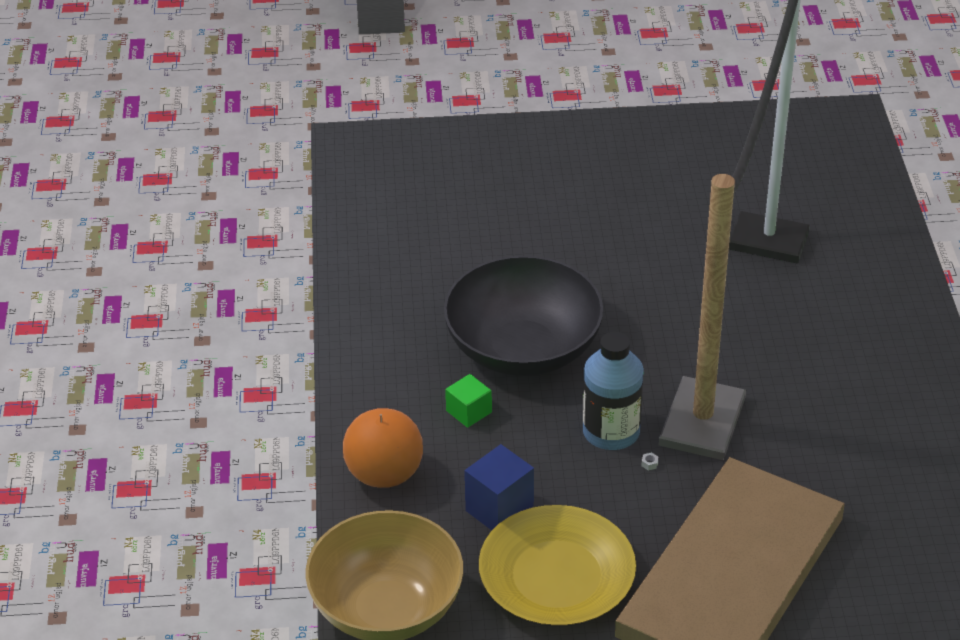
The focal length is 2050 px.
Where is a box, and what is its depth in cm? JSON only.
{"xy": [733, 560], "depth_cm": 202.4}
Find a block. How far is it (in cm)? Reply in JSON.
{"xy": [468, 400], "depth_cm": 218.2}
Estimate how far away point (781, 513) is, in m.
2.069
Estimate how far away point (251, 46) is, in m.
3.855
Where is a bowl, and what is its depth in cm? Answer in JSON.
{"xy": [384, 575], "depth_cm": 204.3}
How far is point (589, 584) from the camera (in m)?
2.032
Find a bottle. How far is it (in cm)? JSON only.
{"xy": [612, 394], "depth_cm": 211.8}
